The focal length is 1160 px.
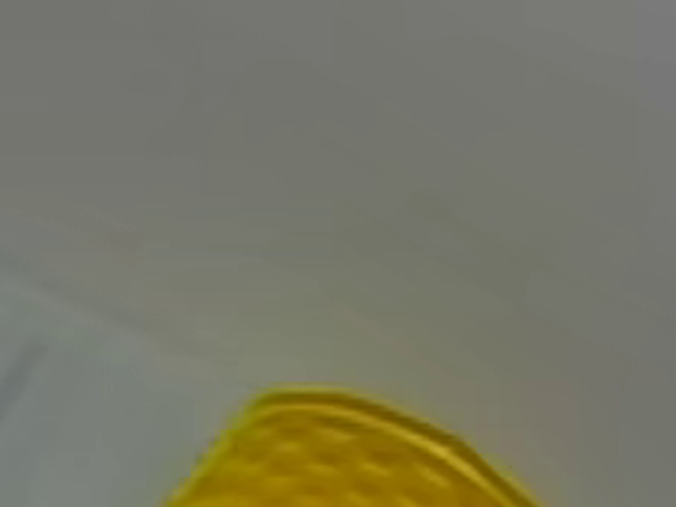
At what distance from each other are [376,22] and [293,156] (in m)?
0.087

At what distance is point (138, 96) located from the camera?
605 mm

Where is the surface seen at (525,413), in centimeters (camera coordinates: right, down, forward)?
(10.4, 8.6, 62.9)

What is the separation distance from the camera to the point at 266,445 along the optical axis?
53.1 centimetres

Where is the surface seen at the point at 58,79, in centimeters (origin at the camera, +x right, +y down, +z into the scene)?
(-15.0, -9.6, 61.2)

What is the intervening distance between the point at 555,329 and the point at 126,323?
0.808 ft

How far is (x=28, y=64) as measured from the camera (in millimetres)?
612

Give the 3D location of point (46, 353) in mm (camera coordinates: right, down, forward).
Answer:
(-162, 55, 630)

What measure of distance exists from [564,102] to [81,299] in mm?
302

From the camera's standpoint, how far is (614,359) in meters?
0.599

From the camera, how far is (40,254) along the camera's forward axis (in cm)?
66.5

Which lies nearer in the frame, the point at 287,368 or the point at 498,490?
the point at 498,490

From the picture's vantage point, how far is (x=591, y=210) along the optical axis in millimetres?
568

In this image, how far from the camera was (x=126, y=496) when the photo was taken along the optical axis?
57.3cm

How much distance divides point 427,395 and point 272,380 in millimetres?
90

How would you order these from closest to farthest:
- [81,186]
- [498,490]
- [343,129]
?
[498,490] → [343,129] → [81,186]

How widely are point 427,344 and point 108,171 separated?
0.198 meters

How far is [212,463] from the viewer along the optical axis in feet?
1.573

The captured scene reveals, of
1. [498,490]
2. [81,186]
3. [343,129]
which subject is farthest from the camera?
[81,186]

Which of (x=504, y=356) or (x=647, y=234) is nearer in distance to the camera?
(x=647, y=234)

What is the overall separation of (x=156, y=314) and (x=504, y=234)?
0.685 ft

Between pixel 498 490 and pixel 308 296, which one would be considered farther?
pixel 308 296

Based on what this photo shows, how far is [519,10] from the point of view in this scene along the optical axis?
0.534 metres
